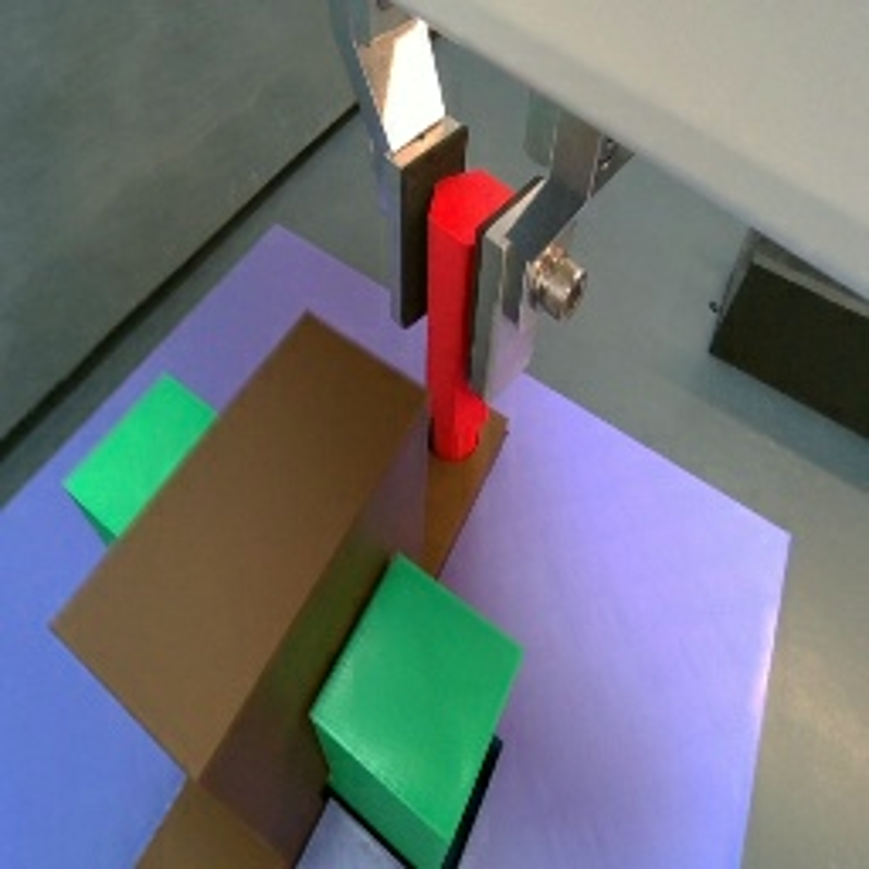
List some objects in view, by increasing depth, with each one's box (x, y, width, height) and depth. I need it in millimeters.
- brown box: [54, 319, 374, 540]; 80 mm
- green block: [312, 557, 211, 312]; 98 mm
- green block: [64, 377, 153, 166]; 119 mm

